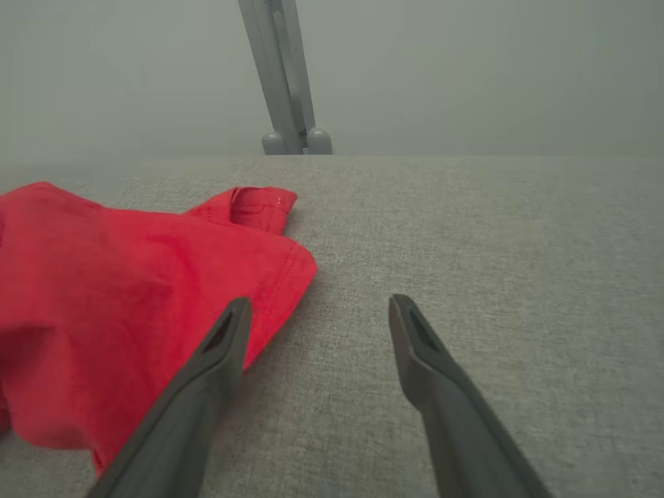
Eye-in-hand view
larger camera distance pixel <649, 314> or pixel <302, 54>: pixel <302, 54>
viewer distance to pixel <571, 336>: 145 mm
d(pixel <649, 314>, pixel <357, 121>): 470 mm
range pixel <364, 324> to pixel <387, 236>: 63 mm
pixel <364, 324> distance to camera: 157 mm
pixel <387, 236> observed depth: 201 mm
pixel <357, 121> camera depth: 549 mm
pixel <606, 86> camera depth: 433 mm
